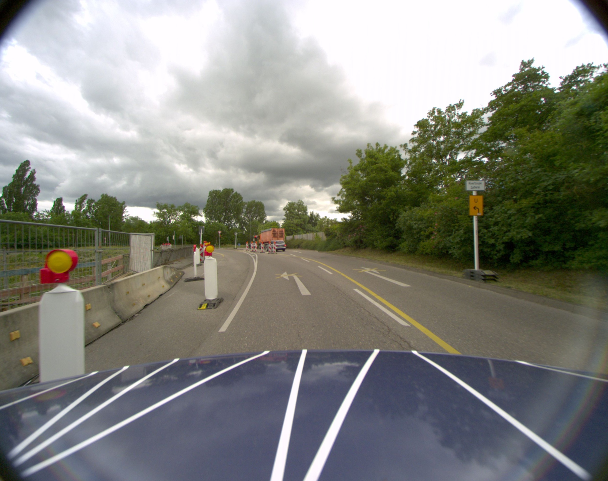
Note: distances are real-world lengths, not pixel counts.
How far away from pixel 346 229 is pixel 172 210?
72881mm

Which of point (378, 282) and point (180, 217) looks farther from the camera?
point (180, 217)

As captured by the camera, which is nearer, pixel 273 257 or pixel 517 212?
pixel 517 212

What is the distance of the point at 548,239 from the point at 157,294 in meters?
11.9

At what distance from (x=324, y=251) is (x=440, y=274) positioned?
1710 centimetres

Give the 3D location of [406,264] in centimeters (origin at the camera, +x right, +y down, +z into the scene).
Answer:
(591, 123, 1240)

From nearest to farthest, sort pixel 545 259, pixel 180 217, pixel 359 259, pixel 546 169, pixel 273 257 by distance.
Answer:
pixel 545 259
pixel 546 169
pixel 359 259
pixel 273 257
pixel 180 217

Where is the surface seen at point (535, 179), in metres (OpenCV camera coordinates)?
(6.99, -1.90, 6.47)

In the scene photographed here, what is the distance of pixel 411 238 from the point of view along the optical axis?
1207 cm

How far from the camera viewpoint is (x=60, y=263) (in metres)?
33.8

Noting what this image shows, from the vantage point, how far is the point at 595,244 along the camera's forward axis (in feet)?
18.3

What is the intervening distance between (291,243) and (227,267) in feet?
81.4

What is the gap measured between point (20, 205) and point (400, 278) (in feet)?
363

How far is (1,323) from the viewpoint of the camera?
444cm

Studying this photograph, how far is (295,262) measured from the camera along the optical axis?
16244mm

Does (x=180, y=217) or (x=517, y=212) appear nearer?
(x=517, y=212)

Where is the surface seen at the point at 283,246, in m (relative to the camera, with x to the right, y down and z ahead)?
(-3.06, 0.53, 29.37)

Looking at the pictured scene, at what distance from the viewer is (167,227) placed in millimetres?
71645

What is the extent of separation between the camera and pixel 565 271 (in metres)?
5.80

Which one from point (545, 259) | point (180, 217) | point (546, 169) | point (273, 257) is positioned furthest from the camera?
point (180, 217)

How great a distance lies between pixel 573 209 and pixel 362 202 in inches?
456

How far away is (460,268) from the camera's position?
9362 mm

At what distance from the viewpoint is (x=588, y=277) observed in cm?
555
